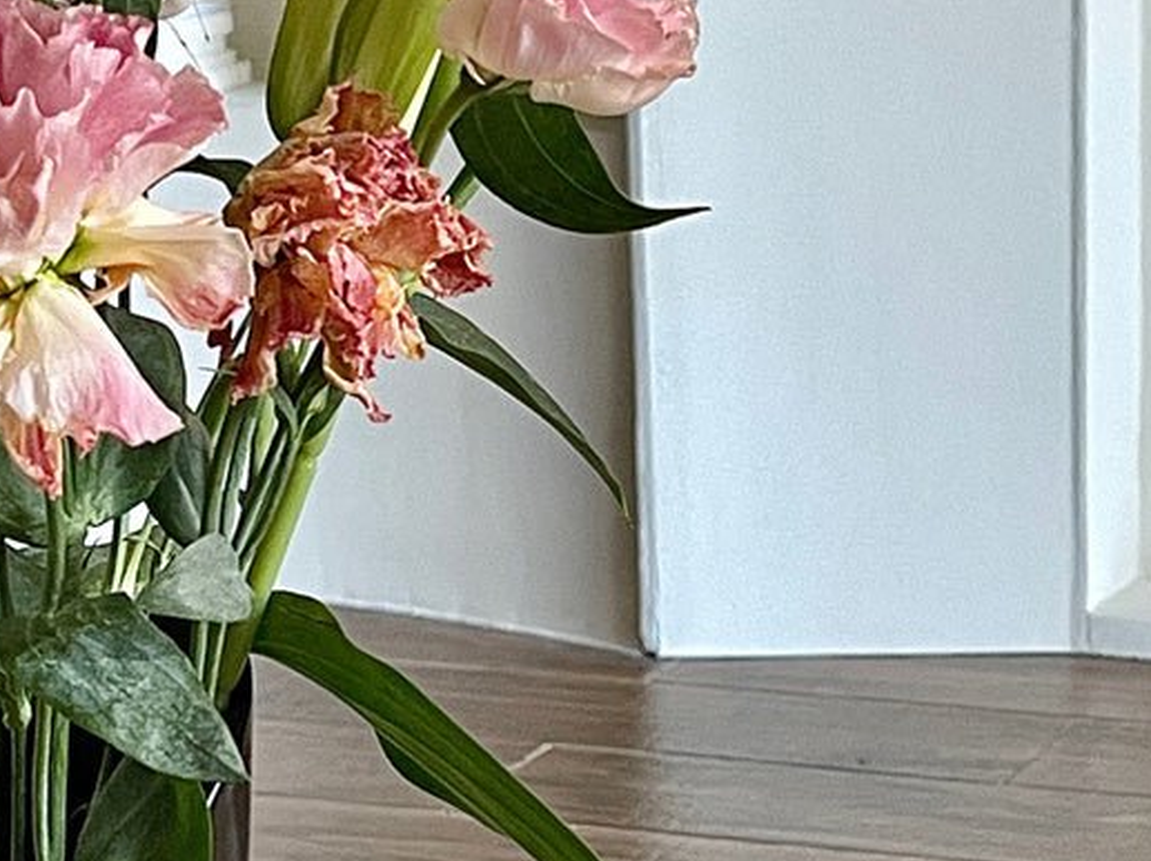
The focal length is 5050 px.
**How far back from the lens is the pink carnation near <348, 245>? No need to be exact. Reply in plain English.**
102 cm or so.

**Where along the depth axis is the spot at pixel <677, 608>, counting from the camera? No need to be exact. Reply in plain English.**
Roughly 417 cm.

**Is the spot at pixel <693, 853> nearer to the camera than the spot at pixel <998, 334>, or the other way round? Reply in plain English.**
Closer: the spot at pixel <693, 853>

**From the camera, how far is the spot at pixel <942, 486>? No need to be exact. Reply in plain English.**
It's 413 cm away.

